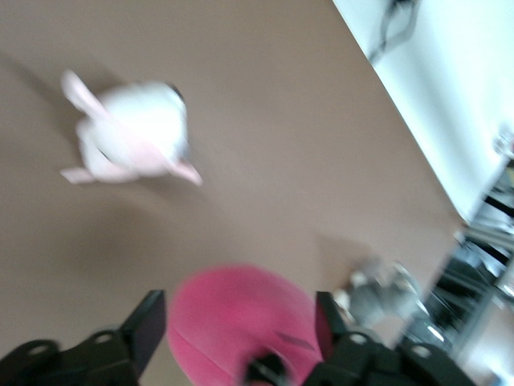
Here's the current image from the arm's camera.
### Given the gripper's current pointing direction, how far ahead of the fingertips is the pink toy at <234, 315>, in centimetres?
4.3 centimetres

